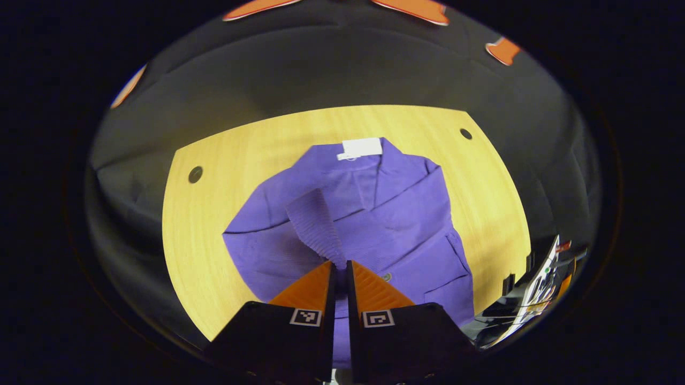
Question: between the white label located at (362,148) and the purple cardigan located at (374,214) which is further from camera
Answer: the white label

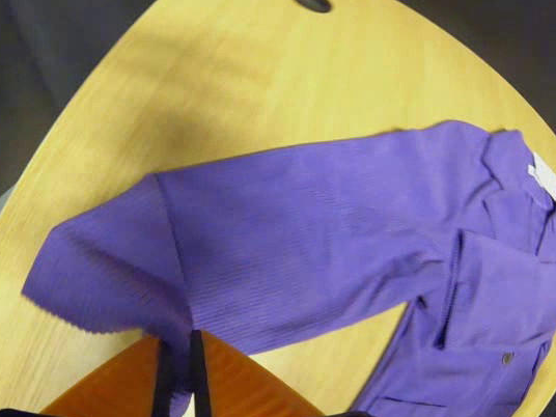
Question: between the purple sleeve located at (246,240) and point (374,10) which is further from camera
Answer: point (374,10)

